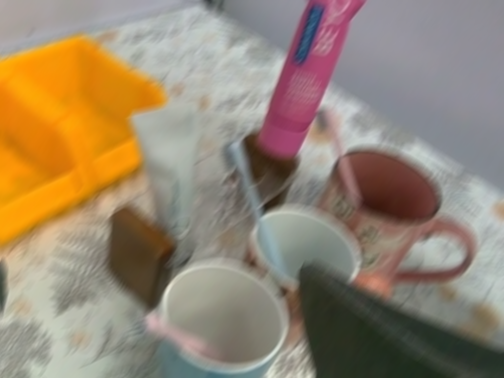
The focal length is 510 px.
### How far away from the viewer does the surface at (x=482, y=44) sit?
71 cm.

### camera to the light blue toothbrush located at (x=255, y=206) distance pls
38 cm.

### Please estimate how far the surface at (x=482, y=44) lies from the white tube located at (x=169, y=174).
51 cm.

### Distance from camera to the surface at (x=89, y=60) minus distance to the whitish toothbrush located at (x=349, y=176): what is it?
13 cm.

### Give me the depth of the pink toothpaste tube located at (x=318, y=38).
30 cm.

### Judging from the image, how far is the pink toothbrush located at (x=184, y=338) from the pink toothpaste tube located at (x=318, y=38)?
19 cm.

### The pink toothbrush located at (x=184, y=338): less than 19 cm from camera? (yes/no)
No.

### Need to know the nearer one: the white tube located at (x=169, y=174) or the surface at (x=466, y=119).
The white tube located at (x=169, y=174).

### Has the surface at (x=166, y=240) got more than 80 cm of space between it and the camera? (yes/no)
No.

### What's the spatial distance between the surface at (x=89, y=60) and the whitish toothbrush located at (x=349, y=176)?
34 cm.

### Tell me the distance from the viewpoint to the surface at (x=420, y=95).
79 cm.

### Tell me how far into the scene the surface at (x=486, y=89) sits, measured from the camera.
73 cm.

